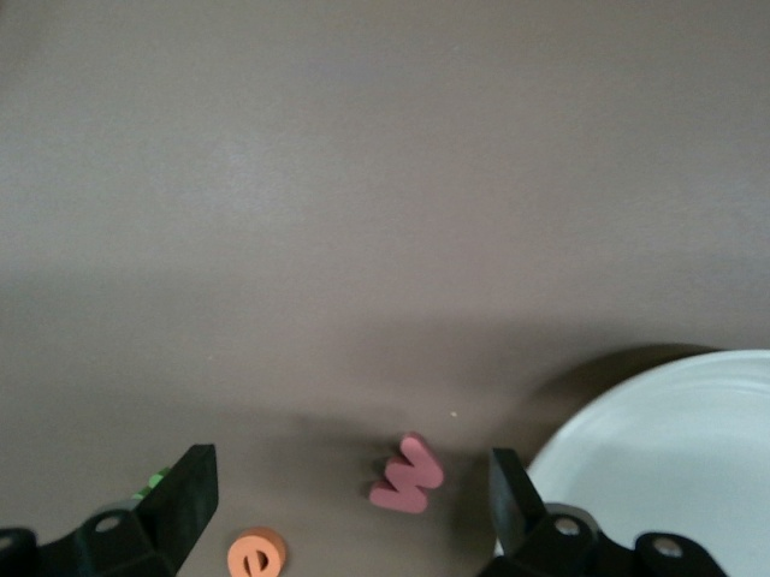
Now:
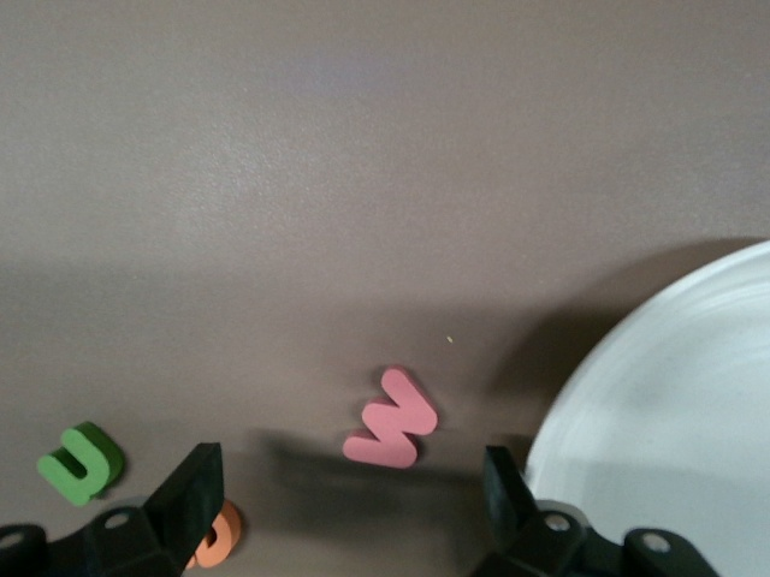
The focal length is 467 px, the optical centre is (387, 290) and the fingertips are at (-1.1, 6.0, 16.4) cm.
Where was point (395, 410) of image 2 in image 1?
[410, 469]
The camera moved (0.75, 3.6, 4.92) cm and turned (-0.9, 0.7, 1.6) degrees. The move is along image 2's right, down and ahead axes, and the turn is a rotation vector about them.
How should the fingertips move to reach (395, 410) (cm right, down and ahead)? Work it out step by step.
Same point in image 1: (410, 469)
Lens distortion: small
Without the rotation = (410, 469) rotated by (0.9, -0.7, -1.6) degrees = (409, 460)
Parallax in y = 460 - 410 = 50 px
Pixels from centre = 460 - 290 = 170 px
Depth = (focal length · move down - pixels from centre · move ahead) / parallax = (467 · 3.6 - 170 · 4.92) / 50 = (1681.2 - 836.4) / 50 = 844.8 / 50 = 16.9 cm
Right of the camera = (x - centre x) · depth / focal length = (395 - 387) · 16.9 / 467 = 0.3 cm
Down from the camera = (y - centre y) · depth / focal length = (410 - 290) · 16.9 / 467 = 4.3 cm
Offset = (right, down, depth) - fingertips = (0.3, 4.3, 16.9) - (-1.1, 6.0, 16.4) = (1.4, -1.7, 0.5) cm
Would the fingertips close on that exact spot? maybe
